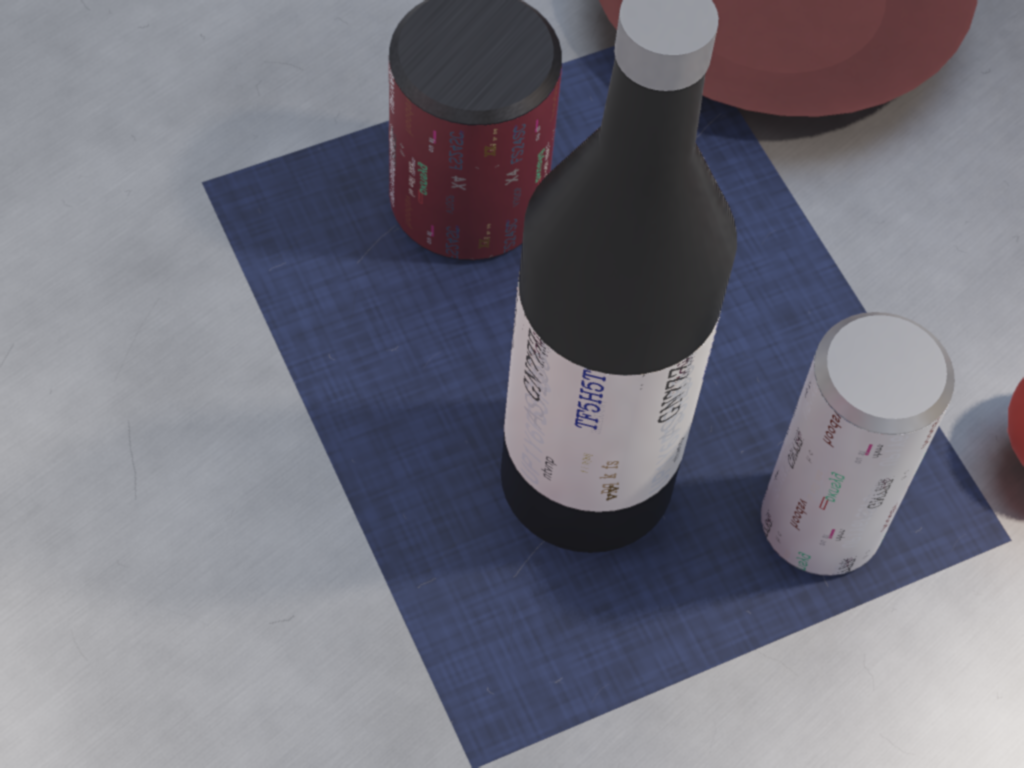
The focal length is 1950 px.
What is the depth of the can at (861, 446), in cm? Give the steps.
Actual span: about 5.1 cm
Edge pixels: (791, 421), (917, 467)
Span in the image = sqrt((917 - 791)^2 + (467 - 421)^2) = 134 px
Distance = focal length * actual span / span in the image = 1950 * 5.1 / 134 = 74.2 cm
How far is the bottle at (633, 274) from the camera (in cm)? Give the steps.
Actual span: about 7.3 cm
Edge pixels: (520, 263), (727, 284)
Span in the image = sqrt((727 - 520)^2 + (284 - 263)^2) = 208 px
Distance = focal length * actual span / span in the image = 1950 * 7.3 / 208 = 68.4 cm
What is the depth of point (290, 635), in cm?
80.8
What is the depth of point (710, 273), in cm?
67.4
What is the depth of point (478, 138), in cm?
82.0
